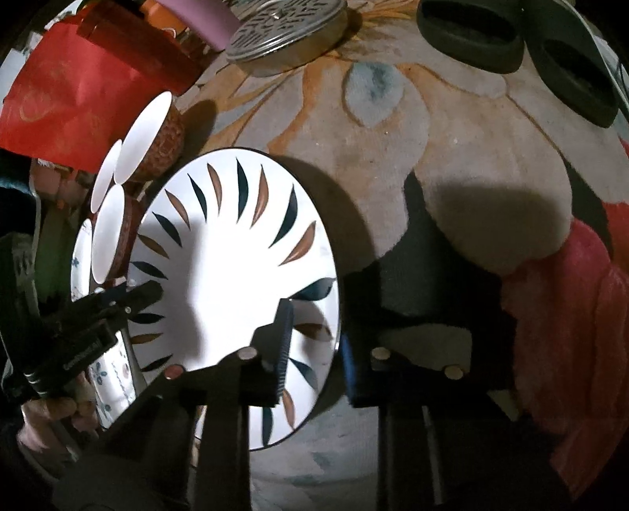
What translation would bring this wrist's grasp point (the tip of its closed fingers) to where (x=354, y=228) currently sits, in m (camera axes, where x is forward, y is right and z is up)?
(0.002, 0.023, 0.049)

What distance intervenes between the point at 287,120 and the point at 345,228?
0.10m

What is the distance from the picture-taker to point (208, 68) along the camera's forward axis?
0.833ft

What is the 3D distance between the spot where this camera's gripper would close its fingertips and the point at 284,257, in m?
0.04

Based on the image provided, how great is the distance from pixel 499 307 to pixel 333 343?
8.6 centimetres

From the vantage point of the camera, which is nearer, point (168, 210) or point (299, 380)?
point (299, 380)

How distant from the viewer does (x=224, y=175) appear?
0.15 metres

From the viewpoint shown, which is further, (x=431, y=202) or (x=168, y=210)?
(x=168, y=210)

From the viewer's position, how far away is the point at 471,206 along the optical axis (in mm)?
106

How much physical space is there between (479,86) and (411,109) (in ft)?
0.20

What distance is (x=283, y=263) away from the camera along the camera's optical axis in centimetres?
13.7

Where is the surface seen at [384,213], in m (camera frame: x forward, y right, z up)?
(0.125, 0.040, 0.021)

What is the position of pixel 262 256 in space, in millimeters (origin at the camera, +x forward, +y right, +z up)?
(147, -30, -3)

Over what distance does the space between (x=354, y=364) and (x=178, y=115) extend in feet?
0.83

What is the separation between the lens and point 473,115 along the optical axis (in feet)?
0.36

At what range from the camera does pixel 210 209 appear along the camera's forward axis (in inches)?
6.72

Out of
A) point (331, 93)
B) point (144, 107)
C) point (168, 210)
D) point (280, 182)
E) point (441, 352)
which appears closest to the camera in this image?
point (441, 352)

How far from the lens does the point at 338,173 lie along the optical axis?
0.14m

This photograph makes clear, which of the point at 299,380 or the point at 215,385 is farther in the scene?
the point at 299,380

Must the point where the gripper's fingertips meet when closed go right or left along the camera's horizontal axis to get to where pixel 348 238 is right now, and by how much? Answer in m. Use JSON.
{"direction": "right", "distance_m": 0.019}

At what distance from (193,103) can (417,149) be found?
0.28 meters

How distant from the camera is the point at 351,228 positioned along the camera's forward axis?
132 mm

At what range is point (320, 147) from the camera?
149mm

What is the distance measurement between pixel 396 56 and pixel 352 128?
86 millimetres

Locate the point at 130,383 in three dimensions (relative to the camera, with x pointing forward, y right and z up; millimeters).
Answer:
(199, -218, -161)

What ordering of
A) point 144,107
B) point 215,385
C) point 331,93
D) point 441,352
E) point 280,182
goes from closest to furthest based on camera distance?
1. point 215,385
2. point 441,352
3. point 280,182
4. point 331,93
5. point 144,107

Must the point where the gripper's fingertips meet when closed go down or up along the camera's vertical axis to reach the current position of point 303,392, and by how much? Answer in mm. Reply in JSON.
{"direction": "down", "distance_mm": 32}
